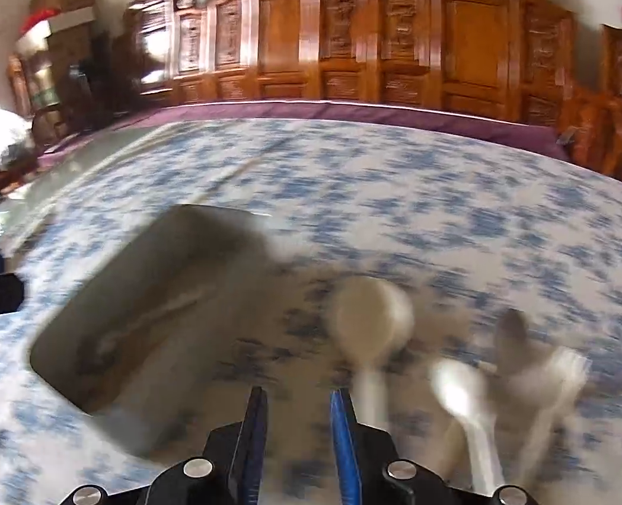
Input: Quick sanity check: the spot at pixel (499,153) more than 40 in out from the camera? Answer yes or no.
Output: no
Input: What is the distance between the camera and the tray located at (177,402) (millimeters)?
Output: approximately 207 mm
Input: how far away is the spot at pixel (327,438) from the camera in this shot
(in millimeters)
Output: approximately 198 mm
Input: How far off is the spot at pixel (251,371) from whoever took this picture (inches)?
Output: approximately 9.6 in
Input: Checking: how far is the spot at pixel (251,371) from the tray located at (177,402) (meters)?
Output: approximately 0.057 m
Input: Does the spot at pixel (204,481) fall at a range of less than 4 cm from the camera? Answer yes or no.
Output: no
